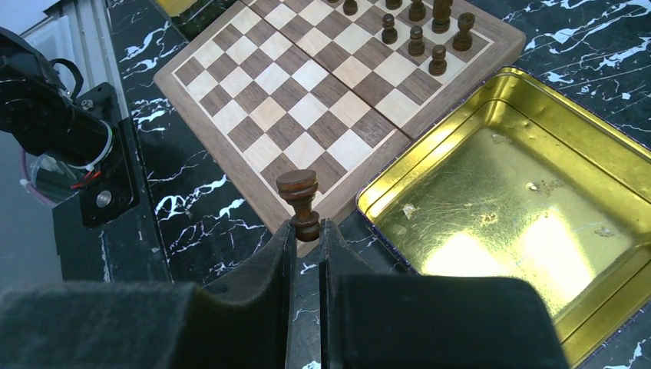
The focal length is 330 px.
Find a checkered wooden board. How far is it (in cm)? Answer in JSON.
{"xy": [295, 95], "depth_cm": 33.5}
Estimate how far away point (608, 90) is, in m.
0.287
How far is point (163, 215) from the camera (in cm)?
35.8
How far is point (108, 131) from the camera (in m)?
0.395
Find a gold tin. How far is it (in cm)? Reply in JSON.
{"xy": [511, 196], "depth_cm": 27.3}
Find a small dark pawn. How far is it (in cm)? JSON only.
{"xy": [417, 45], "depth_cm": 30.7}
